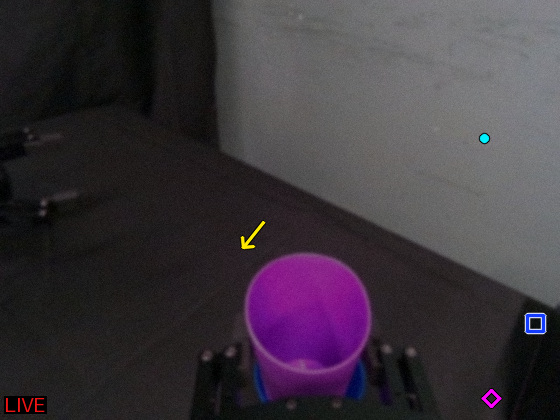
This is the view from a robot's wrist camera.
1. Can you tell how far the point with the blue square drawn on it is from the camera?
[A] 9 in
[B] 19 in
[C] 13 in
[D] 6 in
[C]
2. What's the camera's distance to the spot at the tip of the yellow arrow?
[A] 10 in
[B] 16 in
[B]
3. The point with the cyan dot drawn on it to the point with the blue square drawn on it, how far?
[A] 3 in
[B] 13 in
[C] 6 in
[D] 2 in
[B]
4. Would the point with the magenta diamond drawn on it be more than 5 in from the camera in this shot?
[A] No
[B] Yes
[B]
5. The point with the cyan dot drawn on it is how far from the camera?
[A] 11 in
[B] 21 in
[B]
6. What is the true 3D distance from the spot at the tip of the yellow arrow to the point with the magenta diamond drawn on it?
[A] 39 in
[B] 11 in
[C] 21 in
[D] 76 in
[B]
